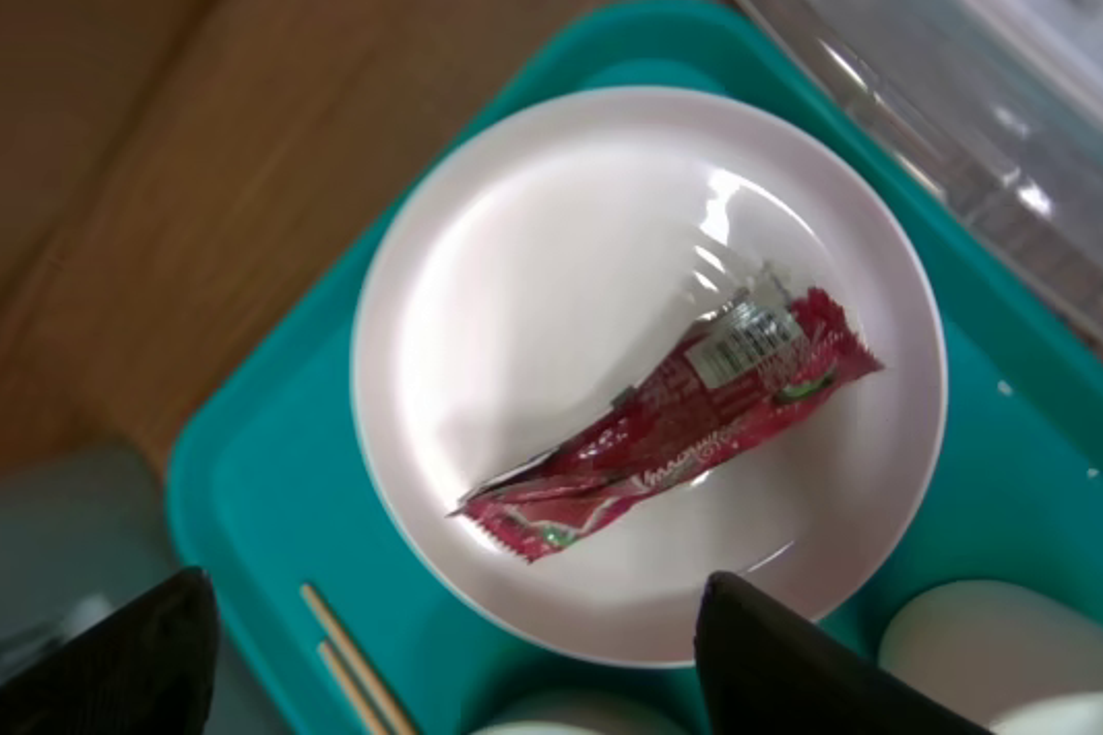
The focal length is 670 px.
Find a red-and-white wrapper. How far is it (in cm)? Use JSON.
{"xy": [761, 362], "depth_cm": 19.4}
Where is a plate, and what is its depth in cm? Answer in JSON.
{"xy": [527, 302], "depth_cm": 24.6}
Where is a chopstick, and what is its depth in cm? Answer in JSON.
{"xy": [362, 672], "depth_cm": 28.6}
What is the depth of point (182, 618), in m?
0.084
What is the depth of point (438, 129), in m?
0.264
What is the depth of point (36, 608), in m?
0.258
